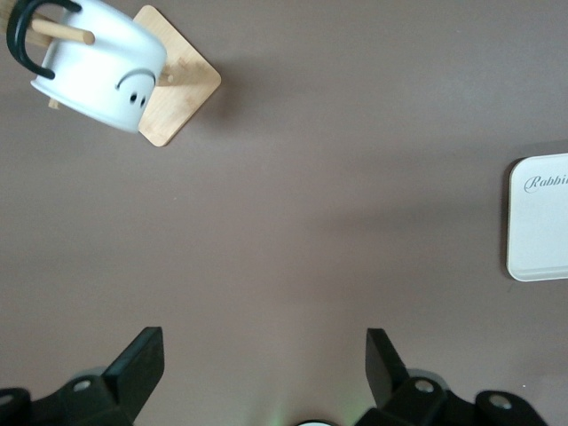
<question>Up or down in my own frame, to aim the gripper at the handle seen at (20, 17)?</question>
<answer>Up</answer>
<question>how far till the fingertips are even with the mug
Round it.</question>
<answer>Approx. 0.14 metres</answer>
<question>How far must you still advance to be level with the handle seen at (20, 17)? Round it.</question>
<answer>Approx. 0.10 metres</answer>
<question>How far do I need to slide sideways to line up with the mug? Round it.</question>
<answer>0.14 metres left</answer>
